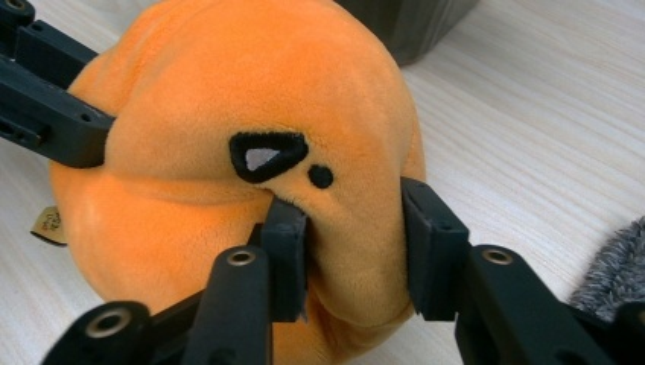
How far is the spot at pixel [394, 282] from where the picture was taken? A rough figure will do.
3 in
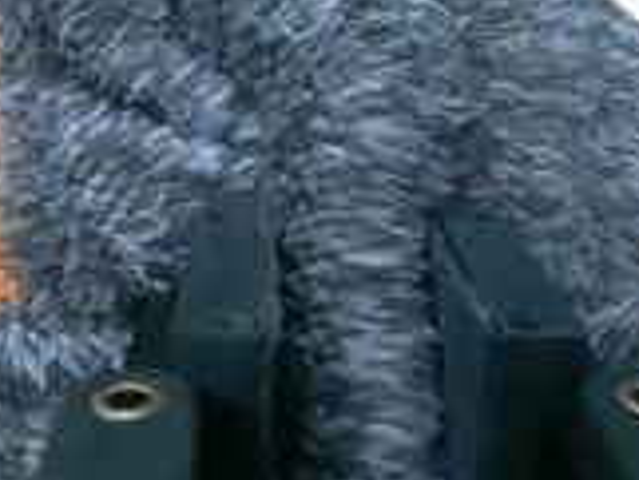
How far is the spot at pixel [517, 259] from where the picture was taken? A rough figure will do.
3 in
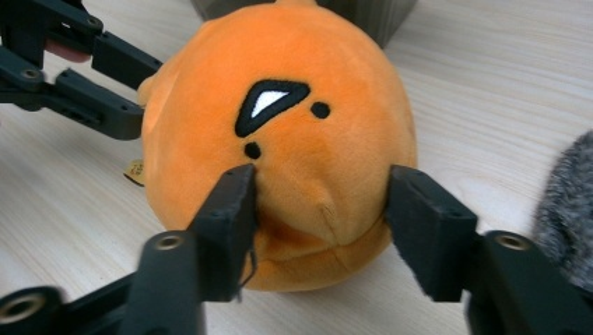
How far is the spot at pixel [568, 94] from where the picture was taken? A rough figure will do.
8 in
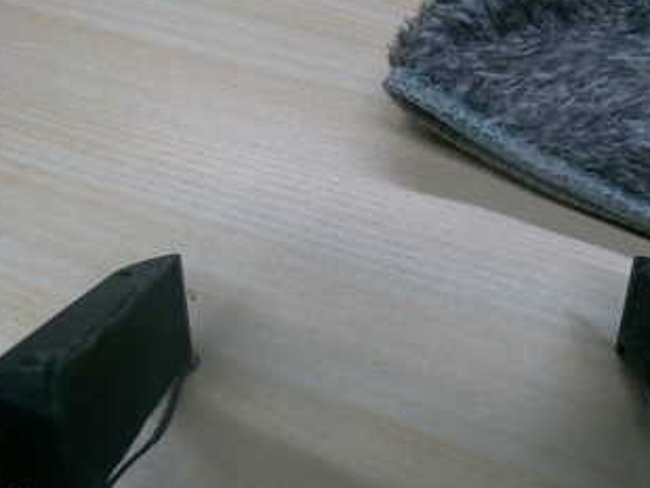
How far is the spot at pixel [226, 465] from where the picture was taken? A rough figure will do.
4 in
